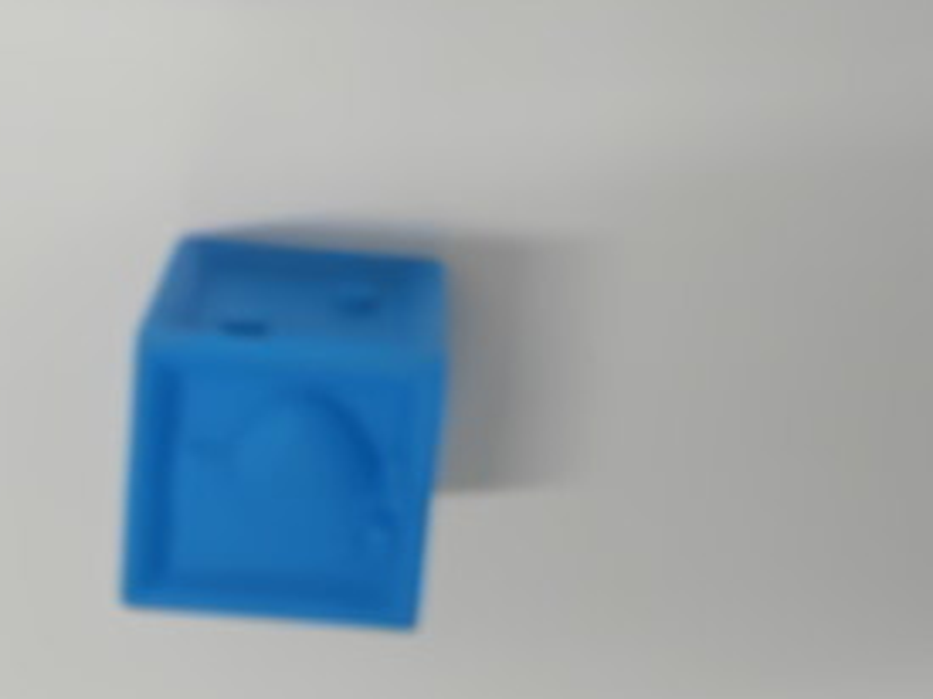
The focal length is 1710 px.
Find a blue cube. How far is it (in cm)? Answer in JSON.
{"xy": [293, 361], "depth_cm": 29.2}
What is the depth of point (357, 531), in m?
0.300
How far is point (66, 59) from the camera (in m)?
0.328
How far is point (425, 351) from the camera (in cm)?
29.4
